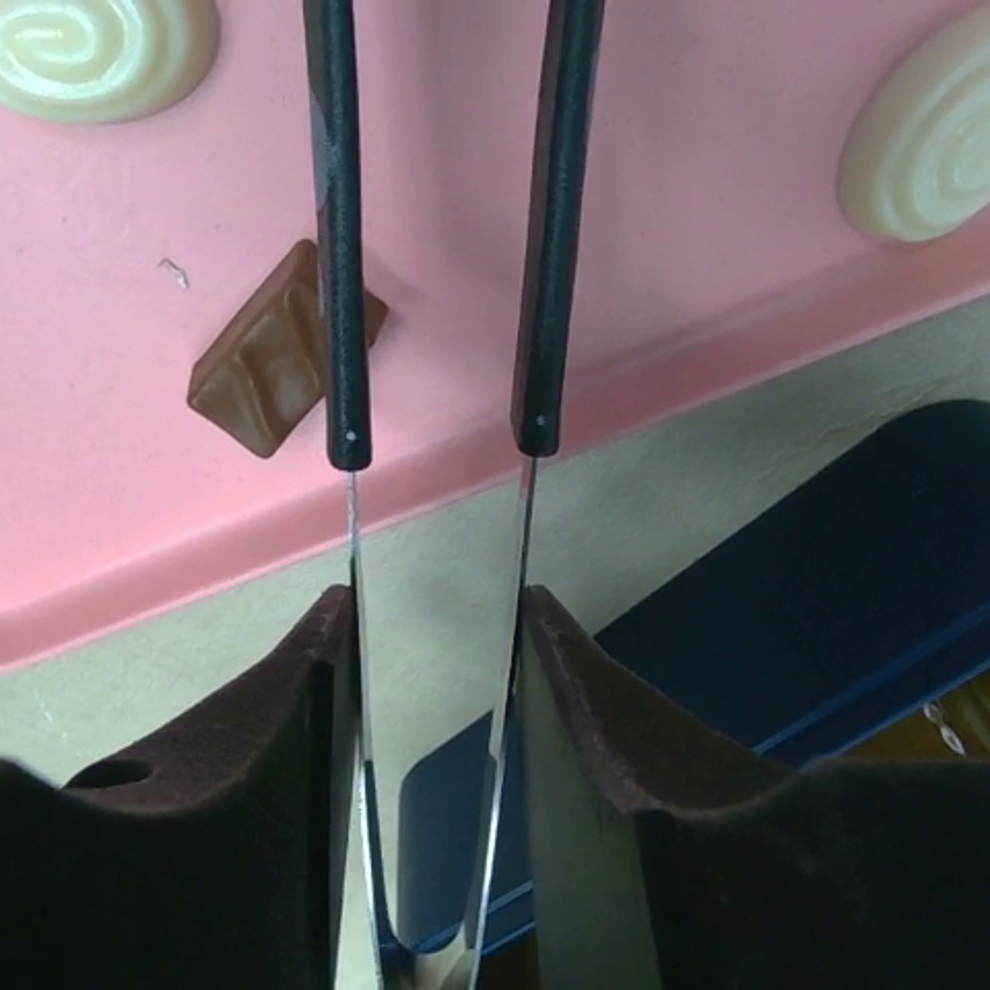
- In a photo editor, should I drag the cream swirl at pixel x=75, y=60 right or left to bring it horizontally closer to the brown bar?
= right
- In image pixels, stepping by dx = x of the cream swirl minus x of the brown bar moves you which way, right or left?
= left
